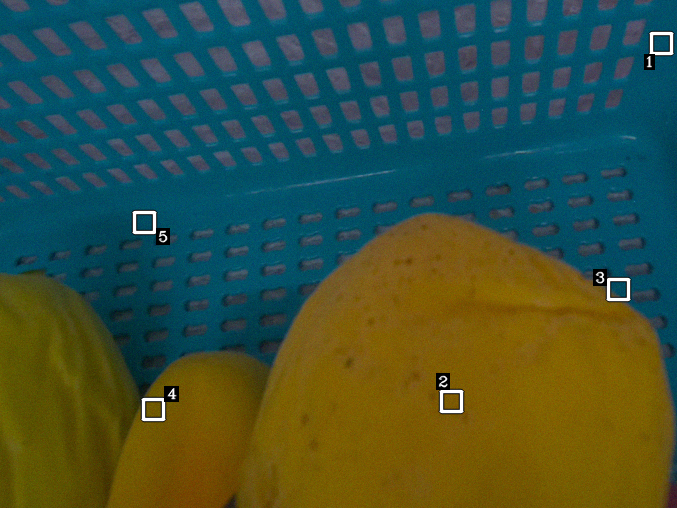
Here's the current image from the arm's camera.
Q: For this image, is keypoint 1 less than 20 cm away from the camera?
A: yes
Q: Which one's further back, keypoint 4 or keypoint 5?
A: keypoint 5
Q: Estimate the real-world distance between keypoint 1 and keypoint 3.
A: approx. 7.9 cm
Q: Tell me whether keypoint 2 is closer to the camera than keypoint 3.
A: yes
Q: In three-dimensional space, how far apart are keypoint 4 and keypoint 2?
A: approx. 10.1 cm
